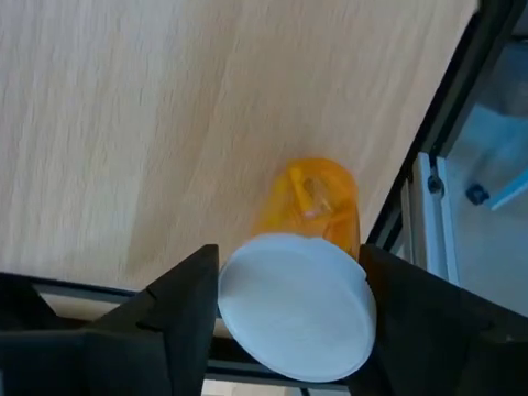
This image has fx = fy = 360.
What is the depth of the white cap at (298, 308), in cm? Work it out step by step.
Physical size ≈ 4.1 cm
Endpoints: (220, 308), (375, 308)
Apparent size = 375 − 220 = 155 px
Depth = focal length × physical size / apparent size = 360 × 4.1 / 155 = 9.5 cm
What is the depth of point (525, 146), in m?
1.129
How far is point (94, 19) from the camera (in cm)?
12.5
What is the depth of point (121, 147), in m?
0.145
